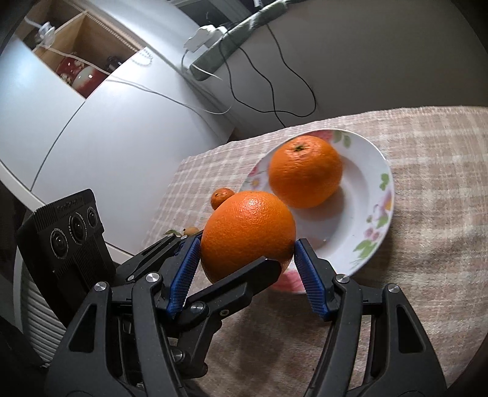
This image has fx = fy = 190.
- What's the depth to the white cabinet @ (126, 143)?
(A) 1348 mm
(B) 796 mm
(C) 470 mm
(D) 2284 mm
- C
